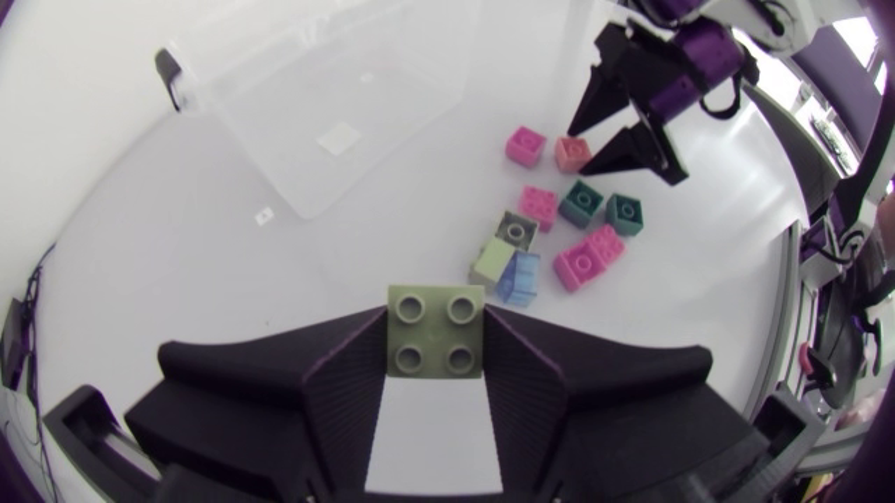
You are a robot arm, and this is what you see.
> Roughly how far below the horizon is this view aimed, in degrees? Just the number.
65
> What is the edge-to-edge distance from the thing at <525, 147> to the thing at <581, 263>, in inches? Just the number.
4
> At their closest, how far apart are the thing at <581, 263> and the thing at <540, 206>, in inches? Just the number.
1
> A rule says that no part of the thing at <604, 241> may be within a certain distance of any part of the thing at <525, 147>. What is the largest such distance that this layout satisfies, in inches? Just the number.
3
